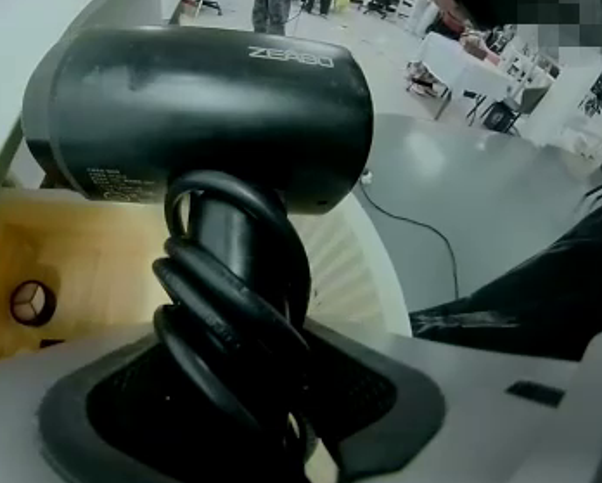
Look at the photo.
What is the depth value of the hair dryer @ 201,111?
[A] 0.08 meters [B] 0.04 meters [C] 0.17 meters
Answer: [A]
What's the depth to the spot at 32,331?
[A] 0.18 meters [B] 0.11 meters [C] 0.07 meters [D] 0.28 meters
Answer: [A]
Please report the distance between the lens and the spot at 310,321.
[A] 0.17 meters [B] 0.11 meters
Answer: [B]
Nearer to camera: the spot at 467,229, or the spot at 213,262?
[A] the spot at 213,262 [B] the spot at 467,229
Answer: [A]
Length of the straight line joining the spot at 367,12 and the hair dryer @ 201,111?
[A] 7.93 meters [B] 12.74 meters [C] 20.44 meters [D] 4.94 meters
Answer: [D]
